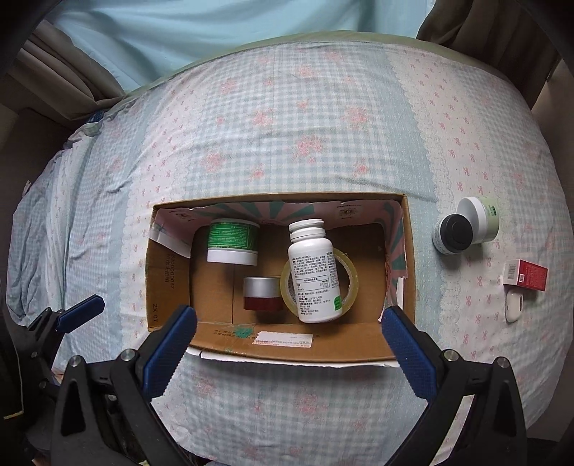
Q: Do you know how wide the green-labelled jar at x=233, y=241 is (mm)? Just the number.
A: 65
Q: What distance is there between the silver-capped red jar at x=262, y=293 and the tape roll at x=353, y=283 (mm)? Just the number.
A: 109
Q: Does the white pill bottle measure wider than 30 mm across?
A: yes
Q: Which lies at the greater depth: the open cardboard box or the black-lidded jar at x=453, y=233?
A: open cardboard box
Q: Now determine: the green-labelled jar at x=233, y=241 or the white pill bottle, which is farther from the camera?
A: green-labelled jar
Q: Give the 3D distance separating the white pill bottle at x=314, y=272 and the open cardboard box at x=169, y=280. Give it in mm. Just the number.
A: 209
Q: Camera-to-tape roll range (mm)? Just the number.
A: 247
